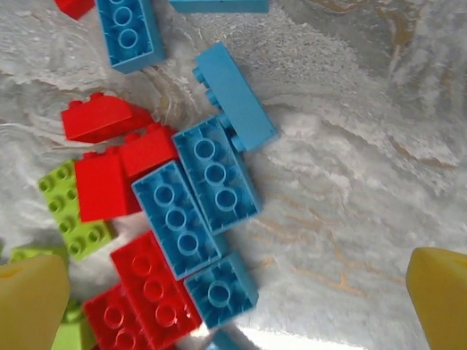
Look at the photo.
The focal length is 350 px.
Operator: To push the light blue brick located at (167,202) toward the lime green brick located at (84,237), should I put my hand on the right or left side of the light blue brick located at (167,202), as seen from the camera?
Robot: Right.
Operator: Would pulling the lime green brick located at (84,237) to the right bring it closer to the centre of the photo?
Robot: Yes.
